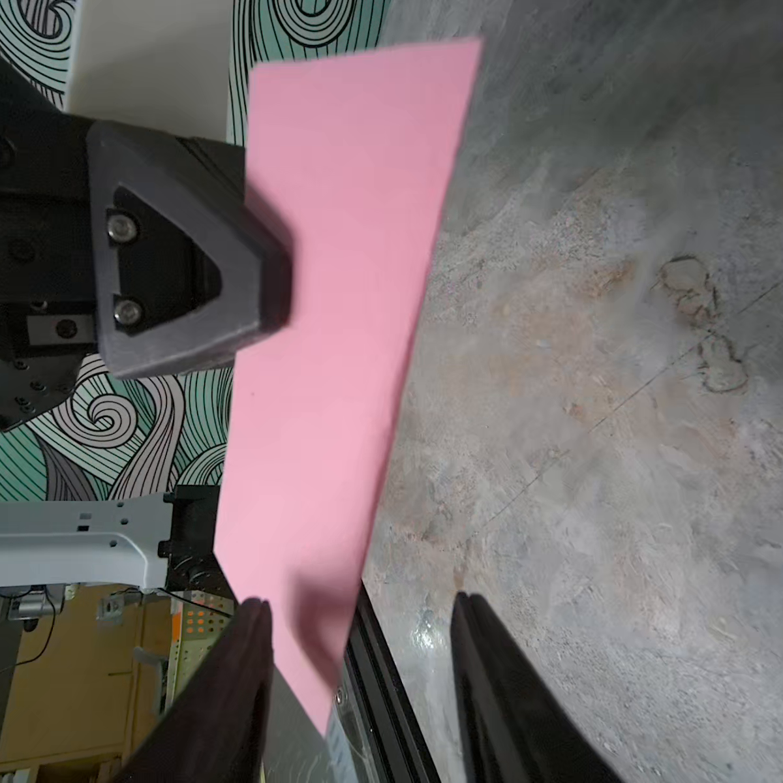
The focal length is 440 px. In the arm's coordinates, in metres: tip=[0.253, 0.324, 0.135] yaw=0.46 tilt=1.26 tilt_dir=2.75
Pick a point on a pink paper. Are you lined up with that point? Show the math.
Pink paper: at (353, 123)
Going straight down, the gripper lands at: (706, 608)
Error right in the picture ≈ 0.048 m, after correcting for the viewing angle (in raw pixels, the point is left of the landing spot)
Error up in the picture ≈ 0.076 m
Picture right, in the arm's axes = (cos(yaw), sin(yaw)) = (cos(0.46), sin(0.46)) = (0.896, 0.444)
Picture up, in the arm's axes = (-sin(yaw), cos(yaw)) = (-0.444, 0.896)
Move = error right × picture right + error up × picture up = 0.048 × (0.896, 0.444) + 0.076 × (-0.444, 0.896) = (0.009, 0.089) m
Target = tip + move = (0.253, 0.324) + (0.009, 0.089) = (0.262, 0.413) m
Length of the move = √(0.009² + 0.089²) = 0.089 m
Lined up (within 0.02 m)? 0.089 ≥ 0.02, so no
